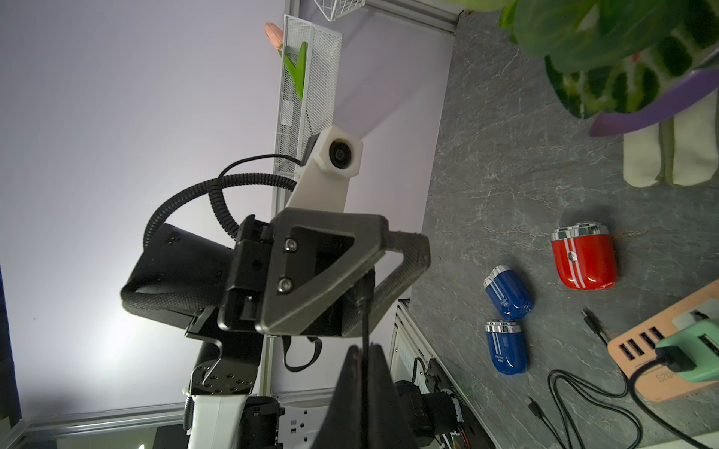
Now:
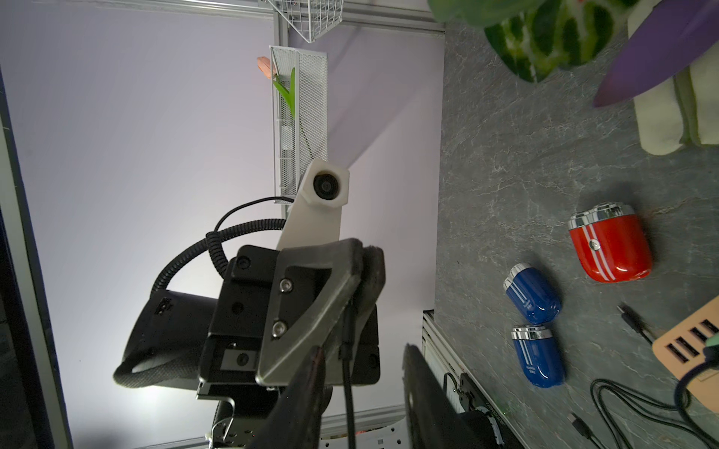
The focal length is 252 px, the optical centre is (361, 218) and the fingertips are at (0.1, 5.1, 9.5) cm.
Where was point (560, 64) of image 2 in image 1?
[606, 108]
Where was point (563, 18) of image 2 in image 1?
[616, 71]
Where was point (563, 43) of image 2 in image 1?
[612, 91]
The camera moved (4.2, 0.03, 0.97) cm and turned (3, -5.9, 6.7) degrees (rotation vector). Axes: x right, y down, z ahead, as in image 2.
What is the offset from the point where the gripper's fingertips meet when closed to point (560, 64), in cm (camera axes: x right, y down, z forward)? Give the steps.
Same point in image 1: (606, 108)
Lens distortion: small
With the camera's turn undone = (606, 108) rotated by (-3, 5.9, -6.7) degrees = (639, 81)
Shift in x = 639 - 560 = 79 px
Pixels from centre = 639 - 361 = 278 px
Depth = (focal length * move right - pixels from centre * move ahead) / shift = (252 * 4.2 - 278 * 0.97) / 79 = (1058.4 - 269.66) / 79 = 788.74 / 79 = 10.0 cm
Right of the camera: about 7.9 cm
Down from the camera: about -5.7 cm
From the fingertips = (right, down, depth) - fingertips = (7.9, -5.7, 10.0) - (0.1, 5.1, 9.5) = (7.8, -10.8, 0.5) cm
Would the fingertips close on that exact spot? no
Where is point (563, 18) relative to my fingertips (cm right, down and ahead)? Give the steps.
Same point in image 1: (616, 71)
Lens distortion: small
With the camera's turn undone = (616, 71) rotated by (-3, 5.9, -6.7) degrees = (644, 40)
Shift in x = 644 - 563 = 81 px
Pixels from centre = 644 - 361 = 283 px
Depth = (focal length * move right - pixels from centre * move ahead) / shift = (252 * 4.2 - 283 * 0.97) / 81 = (1058.4 - 274.51) / 81 = 783.89 / 81 = 9.7 cm
Right of the camera: about 7.8 cm
Down from the camera: about -7.2 cm
From the fingertips = (right, down, depth) - fingertips = (7.8, -7.2, 9.7) - (0.1, 5.1, 9.5) = (7.7, -12.3, 0.2) cm
Would the fingertips close on that exact spot? no
